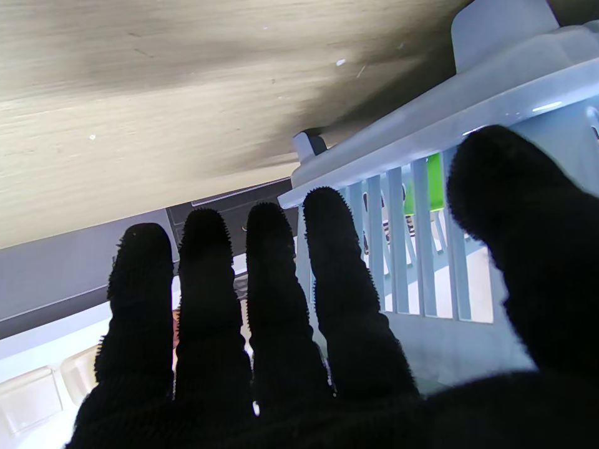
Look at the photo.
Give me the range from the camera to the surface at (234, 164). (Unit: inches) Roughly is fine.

15 inches, roughly.

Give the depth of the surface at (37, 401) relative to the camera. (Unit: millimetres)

Somewhere near 463 millimetres.

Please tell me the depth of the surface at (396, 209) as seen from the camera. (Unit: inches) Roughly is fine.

I'd say 9 inches.

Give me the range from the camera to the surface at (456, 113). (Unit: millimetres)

I'd say 169 millimetres.

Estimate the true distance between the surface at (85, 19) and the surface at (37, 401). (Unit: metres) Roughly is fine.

I get 0.58 metres.

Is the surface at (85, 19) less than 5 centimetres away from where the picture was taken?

No

